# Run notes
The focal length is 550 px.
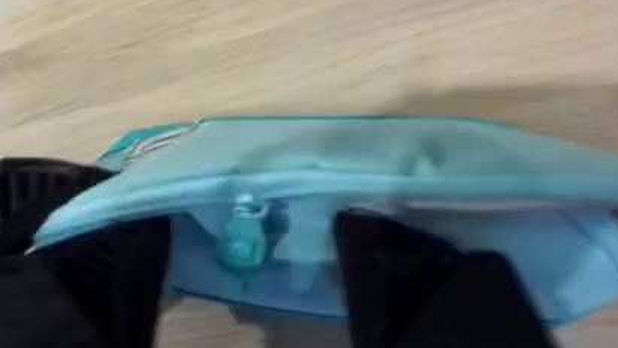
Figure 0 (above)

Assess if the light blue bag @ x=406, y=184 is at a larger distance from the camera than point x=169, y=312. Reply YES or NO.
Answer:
NO.
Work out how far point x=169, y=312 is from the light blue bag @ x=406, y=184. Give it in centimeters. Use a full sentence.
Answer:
Measured in 3D, the distance from point x=169, y=312 to the light blue bag @ x=406, y=184 is 16 cm.
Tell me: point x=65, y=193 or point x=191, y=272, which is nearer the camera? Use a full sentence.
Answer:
Of point x=65, y=193 and point x=191, y=272, the camera is closer to point x=65, y=193.
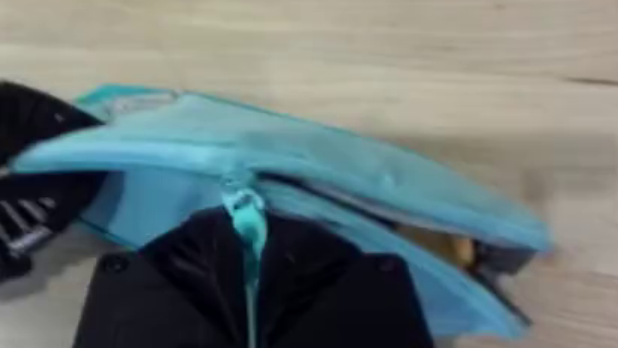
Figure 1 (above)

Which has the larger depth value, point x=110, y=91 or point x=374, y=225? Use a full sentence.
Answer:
Between point x=110, y=91 and point x=374, y=225, the one lying at greater depth is point x=110, y=91.
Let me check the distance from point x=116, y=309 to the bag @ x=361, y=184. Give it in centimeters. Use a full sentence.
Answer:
The direct distance between point x=116, y=309 and the bag @ x=361, y=184 works out to 11 cm.
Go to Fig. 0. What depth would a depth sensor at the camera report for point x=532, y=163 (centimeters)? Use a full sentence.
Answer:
The camera's distance to point x=532, y=163 comes out to 19 cm.
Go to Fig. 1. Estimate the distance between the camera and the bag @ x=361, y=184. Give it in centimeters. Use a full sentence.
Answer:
Seen from the camera, the bag @ x=361, y=184 lies at a depth of 21 cm.
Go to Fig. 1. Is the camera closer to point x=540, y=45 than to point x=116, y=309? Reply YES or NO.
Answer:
NO.
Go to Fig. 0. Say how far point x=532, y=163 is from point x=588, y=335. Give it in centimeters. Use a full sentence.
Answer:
Between point x=532, y=163 and point x=588, y=335, the distance is 9 cm.
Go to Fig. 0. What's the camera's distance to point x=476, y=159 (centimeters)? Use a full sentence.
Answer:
Point x=476, y=159 is at a depth of 20 cm.
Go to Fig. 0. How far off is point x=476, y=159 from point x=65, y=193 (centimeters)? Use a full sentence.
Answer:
From point x=65, y=193 to point x=476, y=159 it is 15 cm.
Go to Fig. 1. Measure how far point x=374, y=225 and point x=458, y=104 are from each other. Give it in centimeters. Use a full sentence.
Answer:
Taking depth into account, point x=374, y=225 and point x=458, y=104 are 10 cm apart.
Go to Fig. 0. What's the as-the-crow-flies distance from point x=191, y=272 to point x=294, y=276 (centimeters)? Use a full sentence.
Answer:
The distance from point x=191, y=272 to point x=294, y=276 is 4 cm.
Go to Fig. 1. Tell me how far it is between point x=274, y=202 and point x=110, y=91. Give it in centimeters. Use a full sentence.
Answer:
Between point x=274, y=202 and point x=110, y=91, the distance is 14 cm.
